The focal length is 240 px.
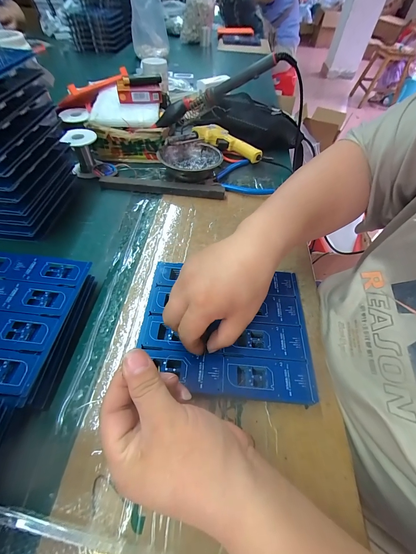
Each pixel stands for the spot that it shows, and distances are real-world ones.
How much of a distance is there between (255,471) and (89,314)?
0.844ft

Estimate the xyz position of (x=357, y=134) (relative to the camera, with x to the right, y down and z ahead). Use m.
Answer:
(0.183, -0.175, 0.295)

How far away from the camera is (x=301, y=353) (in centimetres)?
27.0

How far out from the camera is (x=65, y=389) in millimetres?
258

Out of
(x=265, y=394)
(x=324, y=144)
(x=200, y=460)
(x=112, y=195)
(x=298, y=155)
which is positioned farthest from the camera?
(x=324, y=144)

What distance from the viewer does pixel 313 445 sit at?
237mm

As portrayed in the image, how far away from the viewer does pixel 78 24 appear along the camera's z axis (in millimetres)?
950

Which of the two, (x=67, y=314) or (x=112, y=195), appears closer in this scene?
(x=67, y=314)

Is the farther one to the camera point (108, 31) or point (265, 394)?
point (108, 31)

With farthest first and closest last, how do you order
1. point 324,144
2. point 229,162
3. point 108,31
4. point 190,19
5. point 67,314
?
point 324,144
point 190,19
point 108,31
point 229,162
point 67,314

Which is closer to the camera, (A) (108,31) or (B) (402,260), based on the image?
(B) (402,260)

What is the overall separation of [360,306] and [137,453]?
0.26 meters

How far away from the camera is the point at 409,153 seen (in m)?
0.25

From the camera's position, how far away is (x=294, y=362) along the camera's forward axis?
0.26 m

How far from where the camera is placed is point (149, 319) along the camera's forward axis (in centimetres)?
28.5

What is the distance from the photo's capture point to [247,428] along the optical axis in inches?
9.50

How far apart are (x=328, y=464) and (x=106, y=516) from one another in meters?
0.20

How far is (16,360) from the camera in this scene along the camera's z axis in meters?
0.24

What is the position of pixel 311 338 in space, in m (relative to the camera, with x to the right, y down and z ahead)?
(0.131, 0.077, 0.304)

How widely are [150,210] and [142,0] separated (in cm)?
96.5

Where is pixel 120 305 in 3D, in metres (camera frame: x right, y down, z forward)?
(-0.116, 0.038, 0.319)

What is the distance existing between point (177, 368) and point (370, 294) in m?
0.23

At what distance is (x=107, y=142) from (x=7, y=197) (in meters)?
0.25
